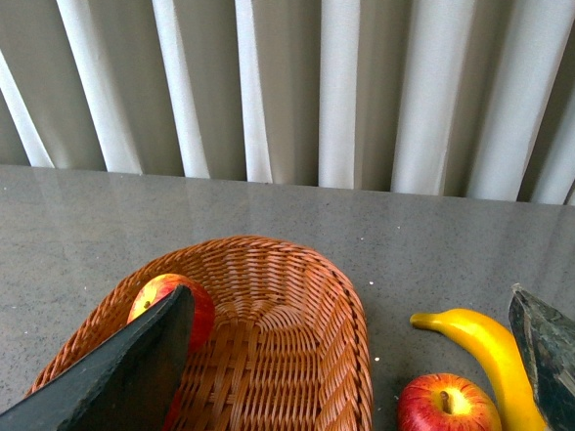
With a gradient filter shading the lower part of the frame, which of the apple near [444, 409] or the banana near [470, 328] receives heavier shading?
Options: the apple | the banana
the apple
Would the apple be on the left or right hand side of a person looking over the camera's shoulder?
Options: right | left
right
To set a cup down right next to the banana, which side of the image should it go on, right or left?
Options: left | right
right
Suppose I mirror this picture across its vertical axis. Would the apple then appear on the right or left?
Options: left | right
left
